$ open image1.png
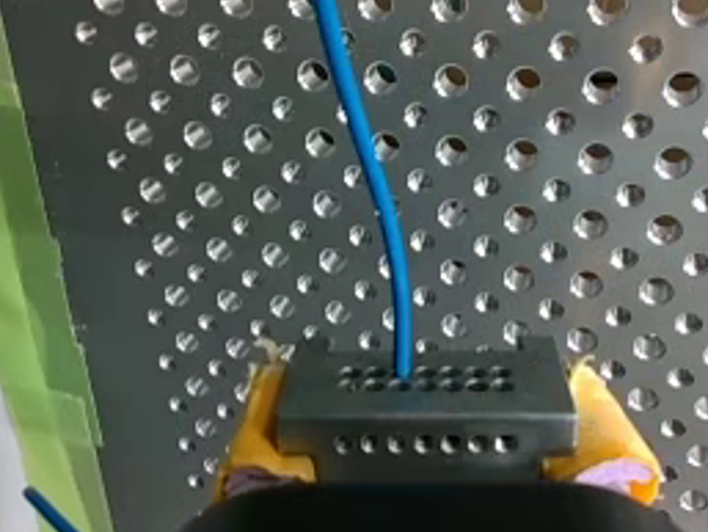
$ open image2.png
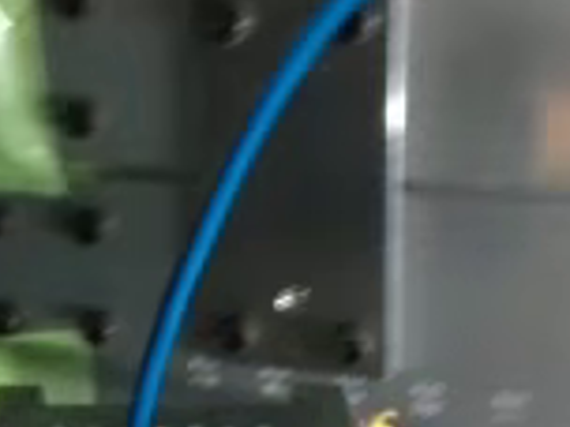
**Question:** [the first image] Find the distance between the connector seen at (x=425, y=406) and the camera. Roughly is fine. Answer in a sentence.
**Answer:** The connector seen at (x=425, y=406) has a depth from the camera of 11 cm.

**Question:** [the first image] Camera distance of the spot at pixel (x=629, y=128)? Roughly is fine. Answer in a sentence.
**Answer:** By my estimate, the spot at pixel (x=629, y=128) is 22 cm from the camera.

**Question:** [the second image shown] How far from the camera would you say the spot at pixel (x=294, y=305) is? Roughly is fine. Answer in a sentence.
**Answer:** The camera sees the spot at pixel (x=294, y=305) at a depth of 29 cm.

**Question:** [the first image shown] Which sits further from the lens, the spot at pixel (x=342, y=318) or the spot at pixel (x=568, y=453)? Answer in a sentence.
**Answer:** Comparing the spot at pixel (x=568, y=453) with the spot at pixel (x=342, y=318), the object at greater depth is the spot at pixel (x=342, y=318).

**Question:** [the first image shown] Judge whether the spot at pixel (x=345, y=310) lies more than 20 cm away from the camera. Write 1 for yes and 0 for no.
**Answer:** 1

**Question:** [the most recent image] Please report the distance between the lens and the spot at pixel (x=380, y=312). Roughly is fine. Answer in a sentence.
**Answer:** The range from the camera to the spot at pixel (x=380, y=312) is 28 cm.

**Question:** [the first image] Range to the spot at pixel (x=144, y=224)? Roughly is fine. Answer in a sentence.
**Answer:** The camera sees the spot at pixel (x=144, y=224) at a depth of 28 cm.

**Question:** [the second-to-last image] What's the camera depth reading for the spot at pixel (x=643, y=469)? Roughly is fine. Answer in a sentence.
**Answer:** The spot at pixel (x=643, y=469) has a depth from the camera of 11 cm.

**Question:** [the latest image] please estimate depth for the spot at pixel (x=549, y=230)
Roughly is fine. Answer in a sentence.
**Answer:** The spot at pixel (x=549, y=230) sits 27 cm from the camera.

